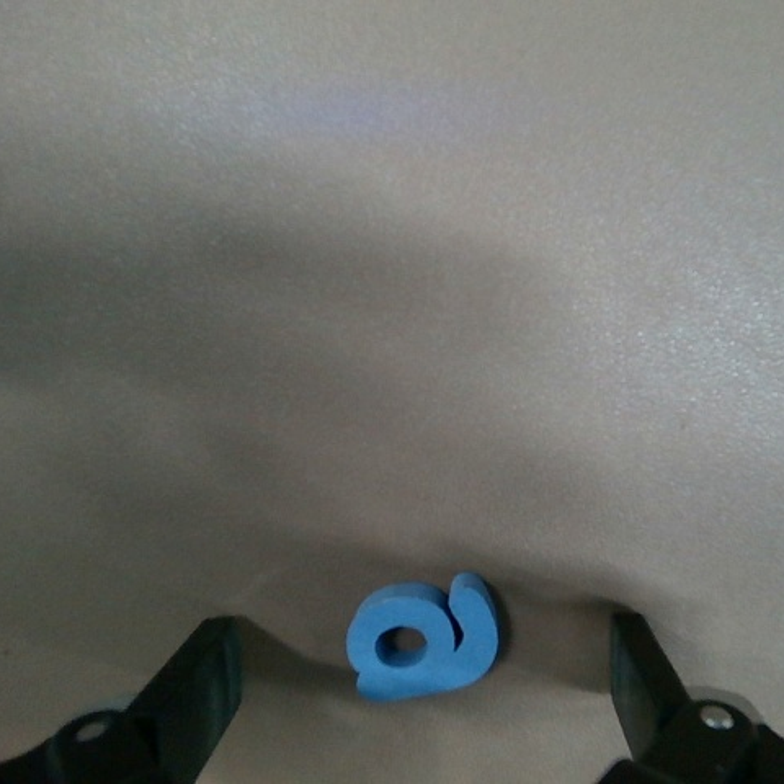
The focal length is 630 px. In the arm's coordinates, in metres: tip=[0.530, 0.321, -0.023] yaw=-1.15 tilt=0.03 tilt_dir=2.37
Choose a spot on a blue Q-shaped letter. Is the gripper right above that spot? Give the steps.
Blue Q-shaped letter: at (454, 657)
Where the gripper would land: (426, 624)
Error right in the image ~ 0.009 m
Error up in the image ~ 0.006 m, ignoring height (the point only appears below the landing spot because of the viewpoint)
Image right, in the arm's axes = (cos(yaw), sin(yaw)) = (cos(-1.15), sin(-1.15)) = (0.408, -0.913)
Image up, in the arm's axes = (-sin(yaw), cos(yaw)) = (0.913, 0.408)
Move = error right * image right + error up * image up = 0.009 * (0.408, -0.913) + 0.006 * (0.913, 0.408) = (0.009, -0.006) m
Target = tip + move = (0.530, 0.321) + (0.009, -0.006) = (0.539, 0.315) m
Distance to move = sqrt(0.009**2 + (-0.006)**2) = 0.011 m
Lined up (within 0.02 m)? 0.011 < 0.02, so yes
